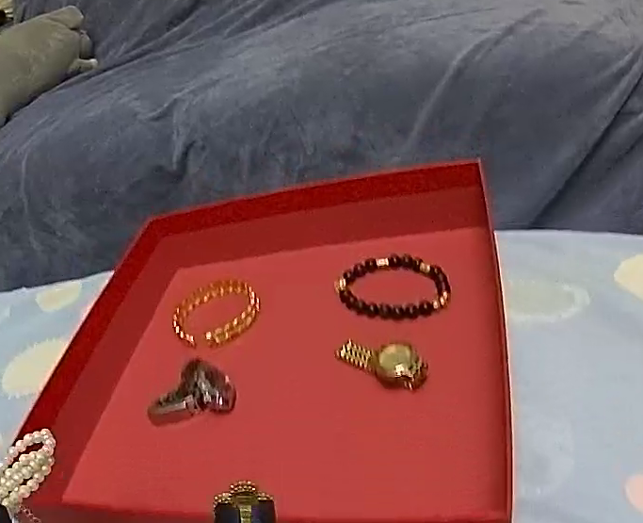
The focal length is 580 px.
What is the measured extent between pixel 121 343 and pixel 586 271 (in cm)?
29.4

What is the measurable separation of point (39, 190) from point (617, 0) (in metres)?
1.01

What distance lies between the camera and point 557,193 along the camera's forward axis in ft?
2.38

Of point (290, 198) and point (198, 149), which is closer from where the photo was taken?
point (290, 198)

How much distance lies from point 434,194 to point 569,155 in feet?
1.41

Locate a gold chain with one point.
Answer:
(242, 497)

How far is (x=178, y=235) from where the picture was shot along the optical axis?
0.42 m

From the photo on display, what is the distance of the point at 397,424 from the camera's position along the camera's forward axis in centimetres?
26.7

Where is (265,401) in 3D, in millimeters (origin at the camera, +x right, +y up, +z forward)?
(-30, -75, 303)

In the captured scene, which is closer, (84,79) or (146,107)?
(146,107)

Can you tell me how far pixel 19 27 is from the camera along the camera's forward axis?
45.21 inches

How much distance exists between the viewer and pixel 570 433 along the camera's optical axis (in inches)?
9.37

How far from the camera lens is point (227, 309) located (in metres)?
0.38

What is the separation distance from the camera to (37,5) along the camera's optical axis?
1.36 m

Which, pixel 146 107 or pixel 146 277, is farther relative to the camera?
pixel 146 107

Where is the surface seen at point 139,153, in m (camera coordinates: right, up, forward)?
(-0.280, 0.178, 0.876)

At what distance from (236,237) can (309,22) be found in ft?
2.21

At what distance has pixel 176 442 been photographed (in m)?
0.29
